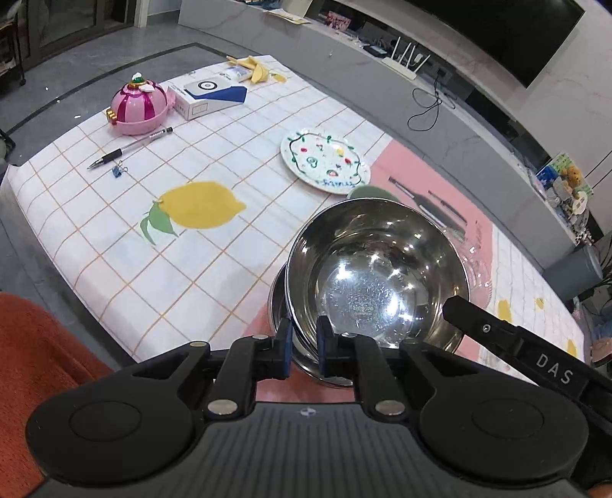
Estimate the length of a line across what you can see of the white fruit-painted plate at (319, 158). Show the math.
Physical span ≈ 14.3 cm
Opposite edges: (280, 144), (370, 178)
Span in the image = √((370 − 280)² + (178 − 144)²) = 96 px
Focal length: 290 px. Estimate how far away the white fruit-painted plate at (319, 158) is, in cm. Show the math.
Distance from the camera = focal length × physical span / span in the image = 290 × 14.3 / 96 = 43.2 cm
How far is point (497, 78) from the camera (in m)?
1.039
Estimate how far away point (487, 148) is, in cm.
114.6
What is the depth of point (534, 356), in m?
0.095
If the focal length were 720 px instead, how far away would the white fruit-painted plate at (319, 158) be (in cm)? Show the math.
Distance from the camera = focal length × physical span / span in the image = 720 × 14.3 / 96 = 107.2 cm
